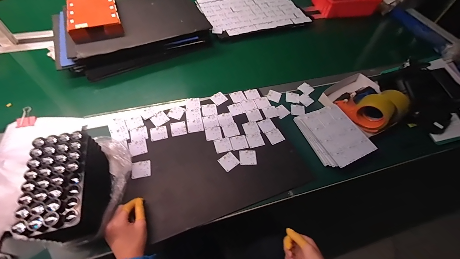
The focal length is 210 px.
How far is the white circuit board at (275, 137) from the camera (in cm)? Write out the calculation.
Edge pixels: (268, 139), (281, 133)
Physical span ≈ 4.6 cm
Span in pixels = √((281 - 268)² + (139 - 133)²) = 14 px
Distance = focal length × physical span / span in pixels = 210 × 4.6 / 14 = 69.0 cm
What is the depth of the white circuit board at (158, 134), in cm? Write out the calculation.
Edge pixels: (150, 135), (167, 131)
Physical span ≈ 5.3 cm
Span in pixels = √((167 - 150)² + (135 - 131)²) = 17 px
Distance = focal length × physical span / span in pixels = 210 × 5.3 / 17 = 65.5 cm
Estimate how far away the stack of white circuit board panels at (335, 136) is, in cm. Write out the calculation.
Edge pixels: (315, 110), (351, 162)
Physical span ≈ 19.6 cm
Span in pixels = √((351 - 315)² + (162 - 110)²) = 63 px
Distance = focal length × physical span / span in pixels = 210 × 19.6 / 63 = 65.3 cm
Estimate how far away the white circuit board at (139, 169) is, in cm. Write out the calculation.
Edge pixels: (131, 169), (150, 169)
Physical span ≈ 5.2 cm
Span in pixels = 150 - 131 = 19 px
Distance = focal length × physical span / span in pixels = 210 × 5.2 / 19 = 57.5 cm
